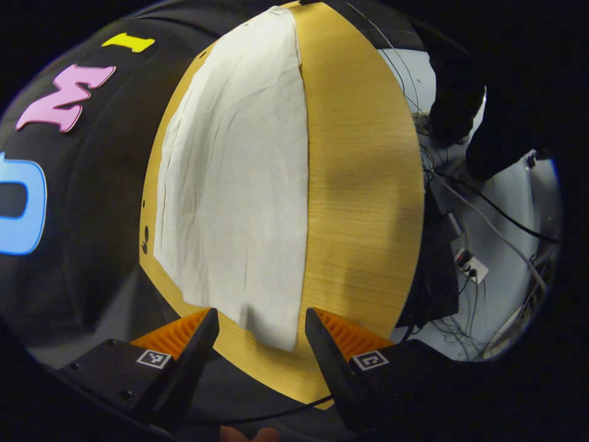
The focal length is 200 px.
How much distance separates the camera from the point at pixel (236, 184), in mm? Roughly 191 millimeters.
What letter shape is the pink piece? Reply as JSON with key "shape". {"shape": "M"}
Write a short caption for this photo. A gripper with orange fingers hovers over a white cloth spread on a wooden surface.
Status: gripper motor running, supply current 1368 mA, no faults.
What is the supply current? 1368 mA
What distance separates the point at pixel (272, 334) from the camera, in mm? Roughly 155 millimeters.
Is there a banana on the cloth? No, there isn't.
